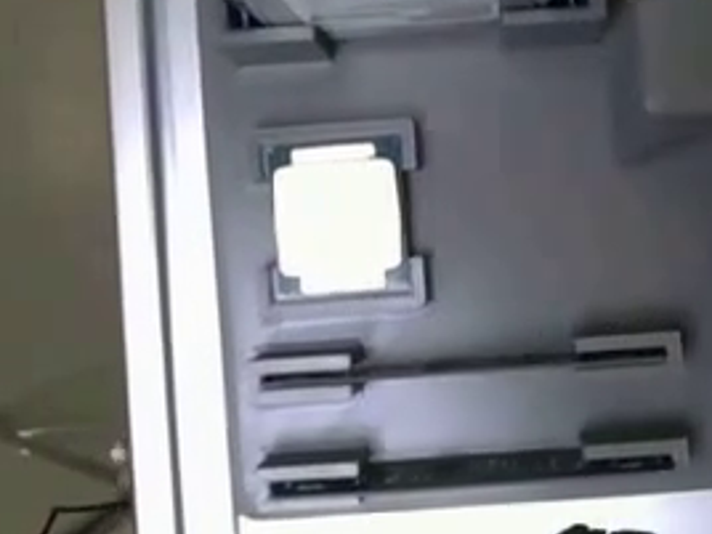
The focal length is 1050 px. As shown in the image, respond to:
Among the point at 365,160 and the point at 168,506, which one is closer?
the point at 365,160

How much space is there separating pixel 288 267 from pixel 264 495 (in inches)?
2.97

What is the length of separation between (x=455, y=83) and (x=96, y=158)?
0.95 meters

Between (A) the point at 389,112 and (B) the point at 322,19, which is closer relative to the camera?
(B) the point at 322,19

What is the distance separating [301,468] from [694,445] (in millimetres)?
134

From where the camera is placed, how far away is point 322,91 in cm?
36.8

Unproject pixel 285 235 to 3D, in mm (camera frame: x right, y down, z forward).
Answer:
(-23, -11, 357)

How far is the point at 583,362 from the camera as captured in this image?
0.34 metres

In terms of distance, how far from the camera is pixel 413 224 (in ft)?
1.19

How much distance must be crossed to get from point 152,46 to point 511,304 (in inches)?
6.18

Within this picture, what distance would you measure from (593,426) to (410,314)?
74 mm

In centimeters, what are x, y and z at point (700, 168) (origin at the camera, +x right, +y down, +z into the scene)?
(11.8, -3.4, 34.9)

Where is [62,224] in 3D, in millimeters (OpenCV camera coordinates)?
(-334, -49, 1260)

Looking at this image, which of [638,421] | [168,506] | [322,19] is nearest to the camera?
[322,19]

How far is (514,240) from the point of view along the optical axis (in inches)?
14.13

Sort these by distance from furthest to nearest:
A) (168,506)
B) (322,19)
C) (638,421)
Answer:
(168,506)
(638,421)
(322,19)

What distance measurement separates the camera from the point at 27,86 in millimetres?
1267

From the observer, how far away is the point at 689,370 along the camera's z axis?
1.145 feet

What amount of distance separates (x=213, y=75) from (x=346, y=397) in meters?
0.12

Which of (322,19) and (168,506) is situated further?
(168,506)

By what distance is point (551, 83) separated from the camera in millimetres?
357

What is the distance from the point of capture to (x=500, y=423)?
35.9 centimetres

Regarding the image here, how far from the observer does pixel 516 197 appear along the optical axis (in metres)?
0.36
